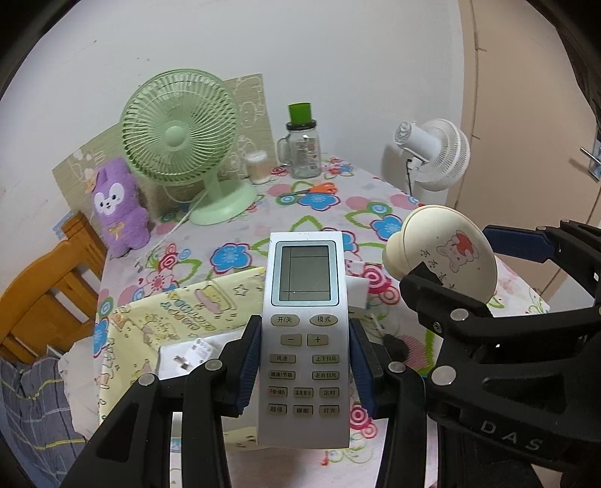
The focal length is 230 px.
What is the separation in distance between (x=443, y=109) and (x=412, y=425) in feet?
4.022

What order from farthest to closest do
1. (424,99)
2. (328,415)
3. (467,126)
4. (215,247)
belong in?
(467,126) > (424,99) > (215,247) > (328,415)

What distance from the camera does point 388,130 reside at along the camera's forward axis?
2.397ft

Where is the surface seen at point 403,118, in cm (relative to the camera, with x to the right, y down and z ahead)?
(40.1, -56.9, 72.1)

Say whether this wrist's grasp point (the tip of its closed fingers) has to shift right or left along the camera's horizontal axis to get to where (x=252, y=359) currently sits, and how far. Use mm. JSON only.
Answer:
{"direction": "left", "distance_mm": 21}

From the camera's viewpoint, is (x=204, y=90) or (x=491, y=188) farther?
(x=491, y=188)

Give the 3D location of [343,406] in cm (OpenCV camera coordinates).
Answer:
(1.9, 6.6, 9.0)

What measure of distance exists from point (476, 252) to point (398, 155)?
893 millimetres

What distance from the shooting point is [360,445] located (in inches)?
6.73

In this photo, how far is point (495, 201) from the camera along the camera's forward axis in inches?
34.80

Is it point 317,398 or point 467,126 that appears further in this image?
point 467,126

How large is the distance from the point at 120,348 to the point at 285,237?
0.222m

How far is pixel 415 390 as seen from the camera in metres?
0.061

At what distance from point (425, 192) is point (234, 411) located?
1.326m

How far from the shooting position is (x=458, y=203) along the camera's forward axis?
1.134 m

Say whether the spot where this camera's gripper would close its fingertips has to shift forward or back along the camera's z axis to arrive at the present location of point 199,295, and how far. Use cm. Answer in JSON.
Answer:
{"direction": "forward", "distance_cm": 8.5}

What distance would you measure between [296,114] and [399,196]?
29.0 cm

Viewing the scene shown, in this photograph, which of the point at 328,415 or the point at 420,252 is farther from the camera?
the point at 420,252

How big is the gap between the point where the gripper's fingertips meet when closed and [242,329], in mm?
155

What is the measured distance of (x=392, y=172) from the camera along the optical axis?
876 mm

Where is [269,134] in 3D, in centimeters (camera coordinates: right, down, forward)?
(-8.9, -34.9, 55.7)

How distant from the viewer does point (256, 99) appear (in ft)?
1.560

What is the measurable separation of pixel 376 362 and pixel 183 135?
37.3cm

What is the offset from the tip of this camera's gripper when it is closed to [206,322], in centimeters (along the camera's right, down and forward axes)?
(-10.9, 3.4, 11.0)

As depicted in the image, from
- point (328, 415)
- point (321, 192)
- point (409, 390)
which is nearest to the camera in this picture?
point (409, 390)

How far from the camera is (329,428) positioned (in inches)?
3.34

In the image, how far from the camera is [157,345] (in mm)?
250
